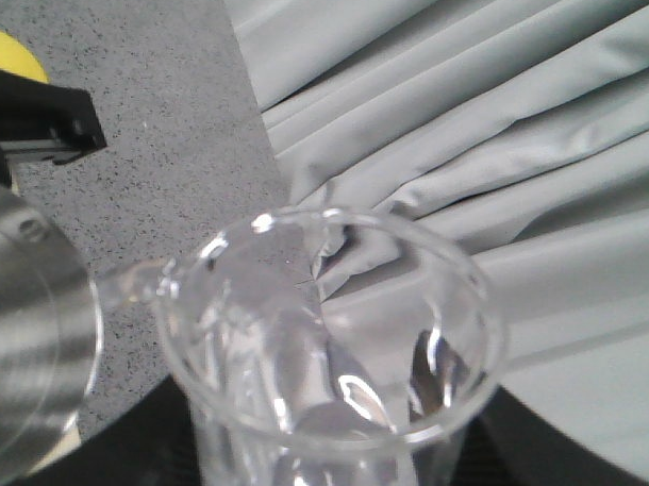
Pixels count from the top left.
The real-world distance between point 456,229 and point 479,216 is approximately 2.4 cm.
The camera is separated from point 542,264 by 46.7 cm.
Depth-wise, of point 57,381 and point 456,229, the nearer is point 57,381.
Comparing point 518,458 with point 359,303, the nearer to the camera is point 518,458.
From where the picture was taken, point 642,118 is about 42.3 cm away.
